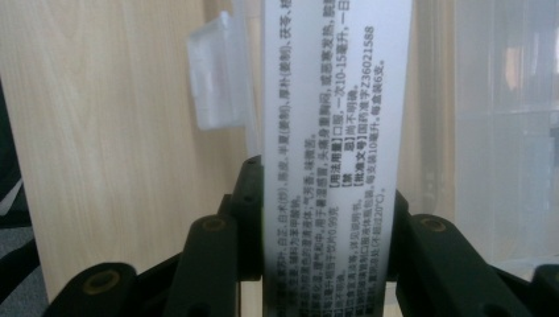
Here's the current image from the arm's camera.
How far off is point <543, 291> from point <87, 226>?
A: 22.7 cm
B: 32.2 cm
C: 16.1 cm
B: 32.2 cm

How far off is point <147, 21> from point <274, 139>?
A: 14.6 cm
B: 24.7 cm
B: 24.7 cm

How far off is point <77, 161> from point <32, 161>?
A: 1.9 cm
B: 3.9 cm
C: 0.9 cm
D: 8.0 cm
B: 3.9 cm

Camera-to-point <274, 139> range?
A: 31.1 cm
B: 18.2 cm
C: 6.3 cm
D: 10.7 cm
C: 6.3 cm

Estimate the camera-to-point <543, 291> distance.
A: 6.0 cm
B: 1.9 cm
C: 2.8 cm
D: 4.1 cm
A: 6.0 cm

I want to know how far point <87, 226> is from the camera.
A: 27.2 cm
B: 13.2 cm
A: 27.2 cm

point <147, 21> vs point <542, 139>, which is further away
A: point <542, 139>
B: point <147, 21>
A: point <542, 139>

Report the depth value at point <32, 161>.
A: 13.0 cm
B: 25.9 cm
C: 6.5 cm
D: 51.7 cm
B: 25.9 cm

